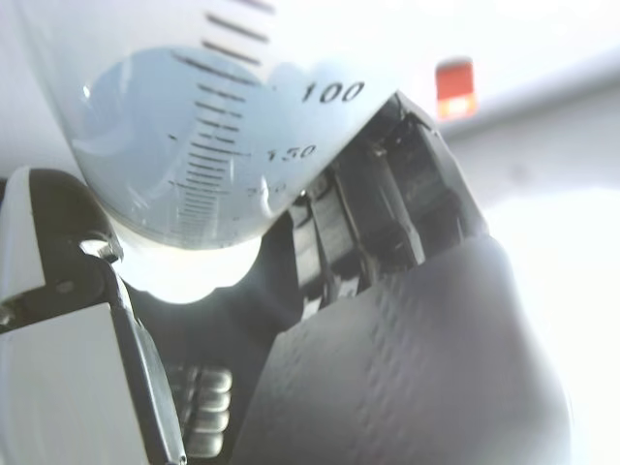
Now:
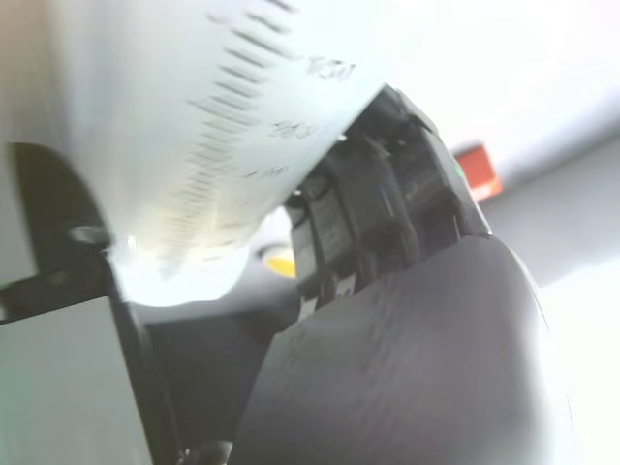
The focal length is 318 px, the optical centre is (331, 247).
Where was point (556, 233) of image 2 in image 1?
[509, 178]
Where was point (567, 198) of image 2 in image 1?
[528, 148]
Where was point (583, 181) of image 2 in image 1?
[546, 136]
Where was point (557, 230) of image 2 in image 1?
[511, 174]
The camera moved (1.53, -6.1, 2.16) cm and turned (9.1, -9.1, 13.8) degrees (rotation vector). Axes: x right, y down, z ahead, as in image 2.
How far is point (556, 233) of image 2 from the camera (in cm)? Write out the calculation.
Match in image 1: (509, 178)
Lens distortion: small
Corrected for the turn = (509, 178) rotated by (-9.1, 9.1, -13.8) degrees = (556, 176)
Shift in y = 176 - 233 = -57 px
Pixels from centre = 176 - 247 = -71 px
Depth = (focal length * move down - pixels from centre * move ahead) / shift = (318 * (-6.1) - (-71) * 2.16) / (-57) = (-1939.8 - (-153.36)) / (-57) = -1786.44 / (-57) = 31.3 cm
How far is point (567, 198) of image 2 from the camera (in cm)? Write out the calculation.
Match in image 1: (528, 148)
Lens distortion: small
Corrected for the turn = (528, 148) rotated by (-9.1, 9.1, -13.8) degrees = (566, 141)
Shift in y = 141 - 198 = -57 px
Pixels from centre = 141 - 247 = -106 px
Depth = (focal length * move down - pixels from centre * move ahead) / shift = (318 * (-6.1) - (-106) * 2.16) / (-57) = (-1939.8 - (-228.96)) / (-57) = -1710.84 / (-57) = 30.0 cm
